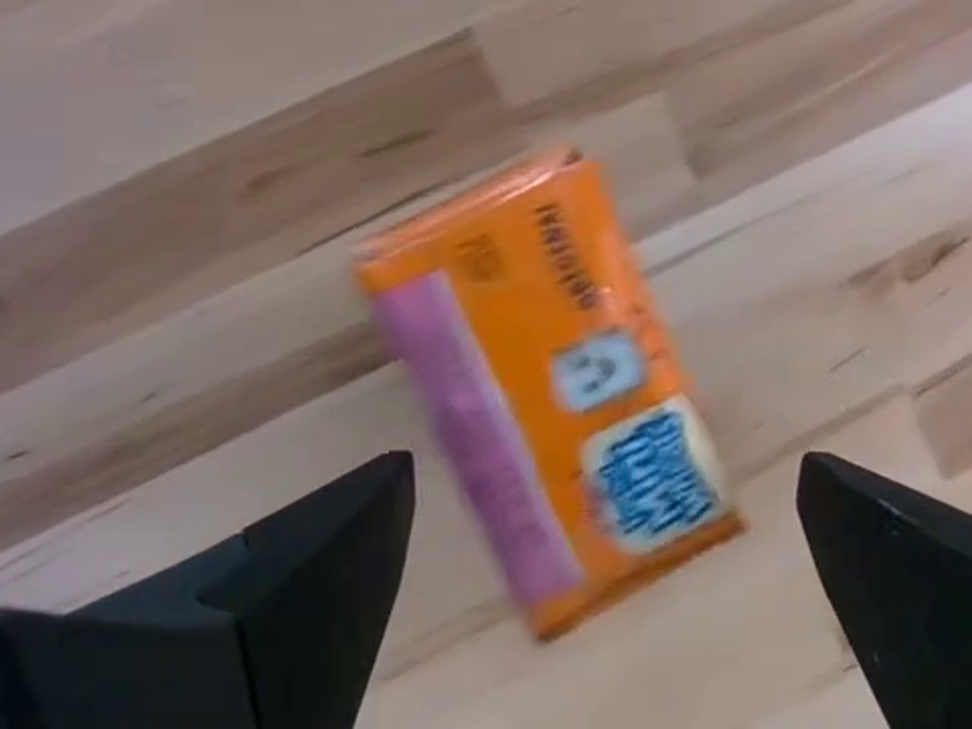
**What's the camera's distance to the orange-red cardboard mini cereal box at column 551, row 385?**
Around 0.106m

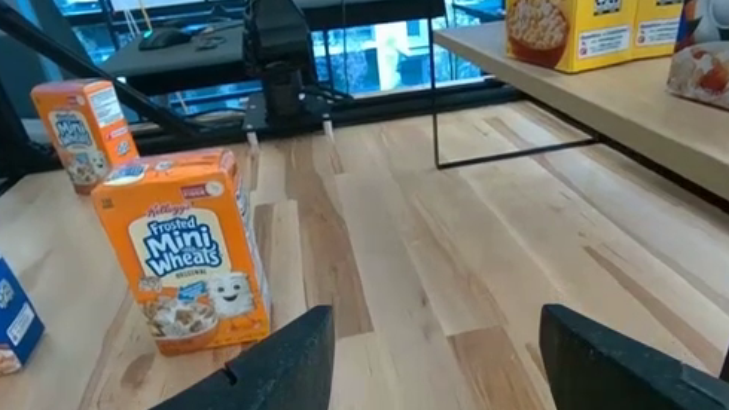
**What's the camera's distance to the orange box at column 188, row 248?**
Around 0.284m

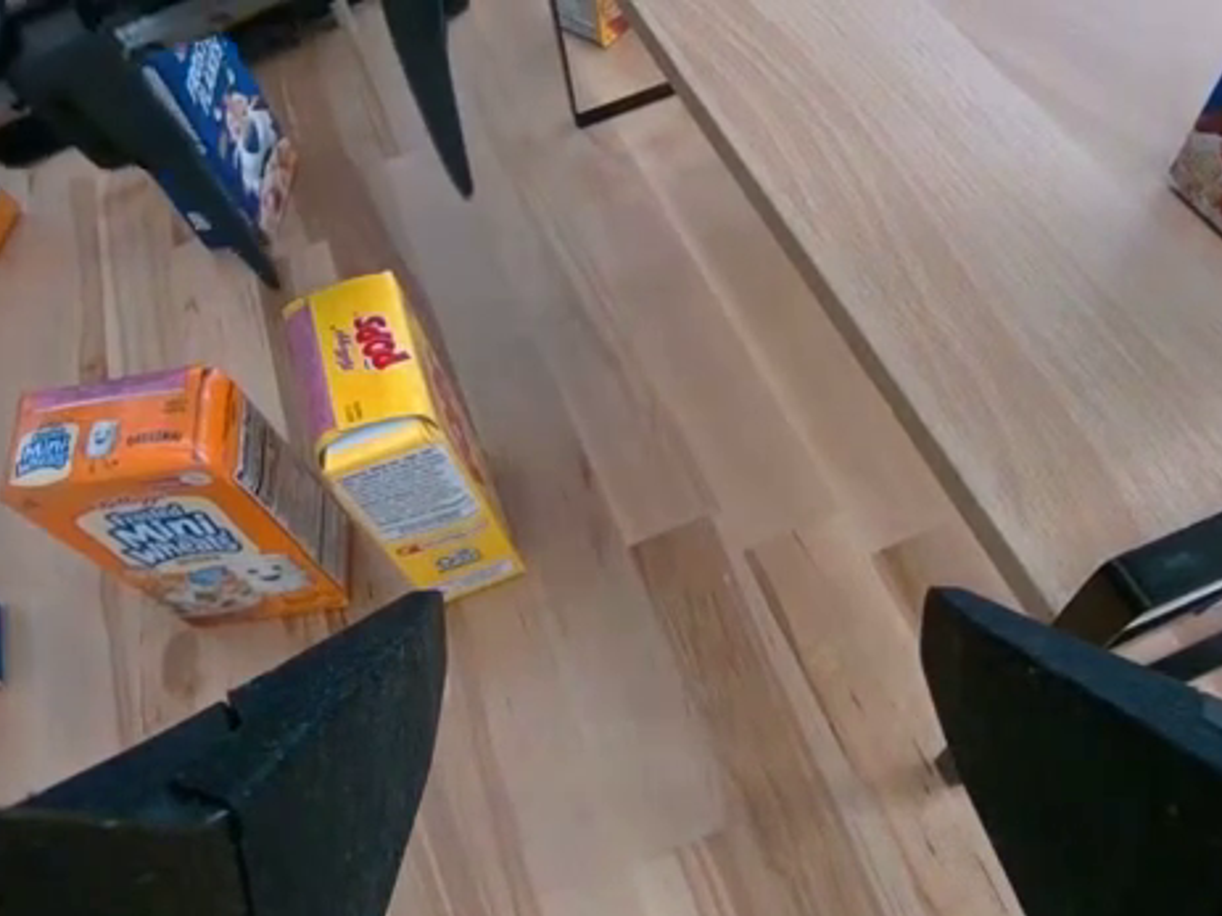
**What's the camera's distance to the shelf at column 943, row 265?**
Around 0.237m

